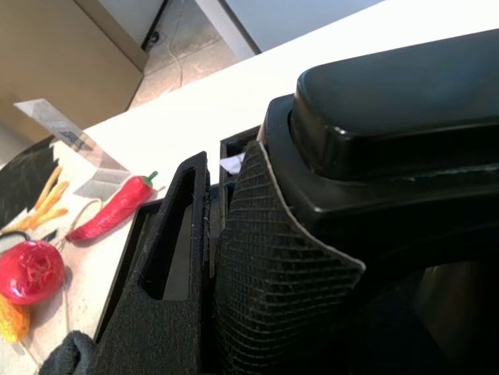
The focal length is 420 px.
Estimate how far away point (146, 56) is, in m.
3.220
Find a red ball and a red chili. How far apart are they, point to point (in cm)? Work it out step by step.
Red ball: at (29, 265), depth ≈ 50.1 cm
Red chili: at (137, 189), depth ≈ 52.5 cm
Difference across the image ≈ 15.3 cm
Depth difference = 52.5 - 50.1 = 2.4 cm
Total distance = √(difference across the image² + depth difference²) = √(15.3² + 2.4²) = 15.5 cm
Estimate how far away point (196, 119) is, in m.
0.586
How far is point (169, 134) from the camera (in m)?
0.606
